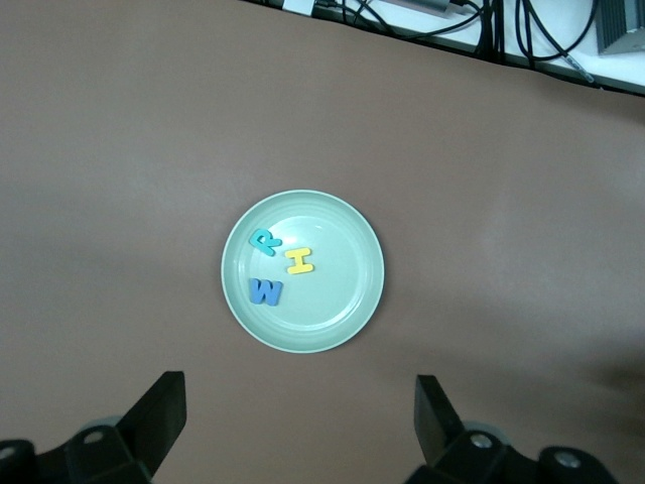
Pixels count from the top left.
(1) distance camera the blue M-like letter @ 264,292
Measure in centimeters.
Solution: 49.5 centimeters
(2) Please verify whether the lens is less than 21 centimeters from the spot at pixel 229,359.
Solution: no
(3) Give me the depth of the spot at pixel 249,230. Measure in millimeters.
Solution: 494 millimeters
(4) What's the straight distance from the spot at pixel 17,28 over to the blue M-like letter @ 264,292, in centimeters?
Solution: 48.9 centimeters
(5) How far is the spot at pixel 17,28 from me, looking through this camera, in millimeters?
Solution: 525 millimeters
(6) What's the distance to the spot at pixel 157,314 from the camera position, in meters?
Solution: 0.511 meters
